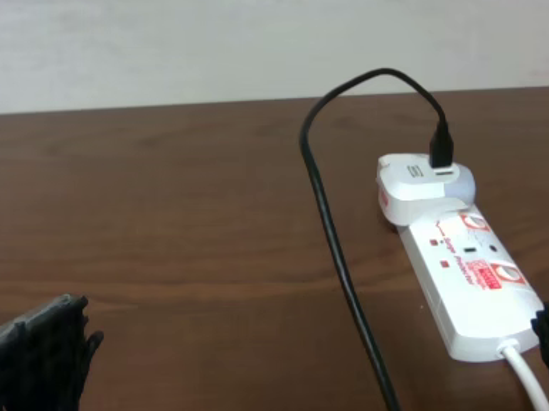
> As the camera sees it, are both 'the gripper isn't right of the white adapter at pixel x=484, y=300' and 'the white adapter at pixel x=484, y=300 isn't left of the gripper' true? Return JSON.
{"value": "yes"}
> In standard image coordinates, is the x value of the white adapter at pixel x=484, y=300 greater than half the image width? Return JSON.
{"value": "yes"}
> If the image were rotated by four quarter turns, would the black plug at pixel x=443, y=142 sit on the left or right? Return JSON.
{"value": "right"}
